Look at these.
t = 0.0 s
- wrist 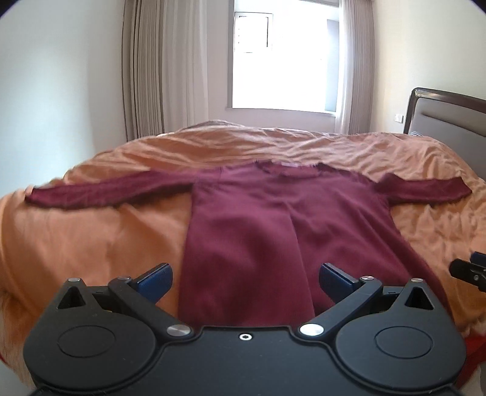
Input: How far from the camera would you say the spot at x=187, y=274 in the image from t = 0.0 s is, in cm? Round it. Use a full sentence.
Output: The spot at x=187, y=274 in the image from t = 0.0 s has a depth from the camera of 25 cm.
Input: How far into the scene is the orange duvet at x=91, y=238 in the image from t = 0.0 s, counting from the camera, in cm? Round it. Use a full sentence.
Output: The orange duvet at x=91, y=238 in the image from t = 0.0 s is at a depth of 30 cm.
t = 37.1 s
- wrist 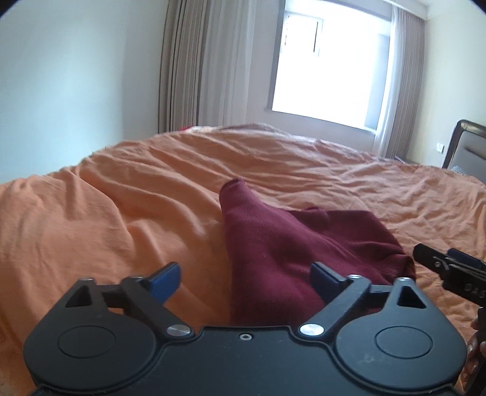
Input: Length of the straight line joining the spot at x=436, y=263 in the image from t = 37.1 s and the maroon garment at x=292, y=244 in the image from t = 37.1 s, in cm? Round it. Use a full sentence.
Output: The vector from the spot at x=436, y=263 in the image from t = 37.1 s to the maroon garment at x=292, y=244 in the image from t = 37.1 s has a length of 16 cm.
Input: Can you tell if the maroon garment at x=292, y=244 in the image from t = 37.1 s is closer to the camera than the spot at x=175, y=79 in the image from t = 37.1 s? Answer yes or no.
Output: Yes
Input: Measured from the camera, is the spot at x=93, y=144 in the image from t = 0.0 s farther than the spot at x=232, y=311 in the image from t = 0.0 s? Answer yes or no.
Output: Yes
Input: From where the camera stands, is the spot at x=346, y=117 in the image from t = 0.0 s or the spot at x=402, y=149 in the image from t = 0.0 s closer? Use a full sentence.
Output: Of the spot at x=346, y=117 in the image from t = 0.0 s and the spot at x=402, y=149 in the image from t = 0.0 s, the shallower in depth is the spot at x=402, y=149 in the image from t = 0.0 s.
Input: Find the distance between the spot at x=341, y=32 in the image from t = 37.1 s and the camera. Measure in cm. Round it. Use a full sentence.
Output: From where the picture was taken, the spot at x=341, y=32 in the image from t = 37.1 s is about 224 cm away.
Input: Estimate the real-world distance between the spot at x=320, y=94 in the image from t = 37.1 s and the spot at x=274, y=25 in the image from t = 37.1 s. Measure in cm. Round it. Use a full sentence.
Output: Between the spot at x=320, y=94 in the image from t = 37.1 s and the spot at x=274, y=25 in the image from t = 37.1 s, the distance is 109 cm.
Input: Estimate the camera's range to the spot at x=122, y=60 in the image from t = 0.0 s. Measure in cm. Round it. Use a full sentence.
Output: The estimated depth of the spot at x=122, y=60 in the image from t = 0.0 s from the camera is 210 cm.
